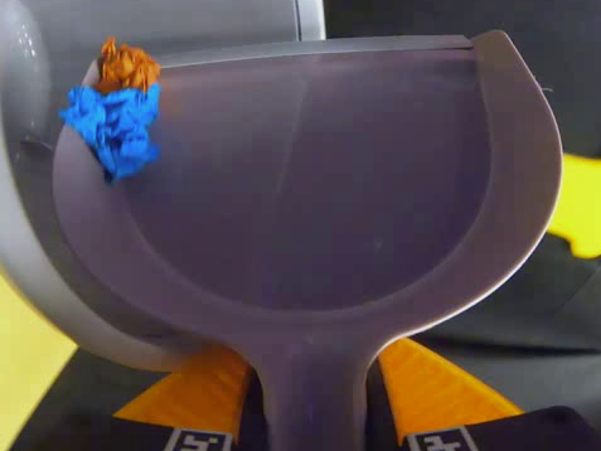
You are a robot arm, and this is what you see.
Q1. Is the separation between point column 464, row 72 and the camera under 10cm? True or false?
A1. false

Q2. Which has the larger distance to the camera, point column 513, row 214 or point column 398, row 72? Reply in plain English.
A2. Point column 398, row 72 lies farther out.

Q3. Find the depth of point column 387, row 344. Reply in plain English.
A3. Its depth is about 12cm.

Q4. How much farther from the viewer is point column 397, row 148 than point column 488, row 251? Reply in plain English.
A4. The gap is 2cm.

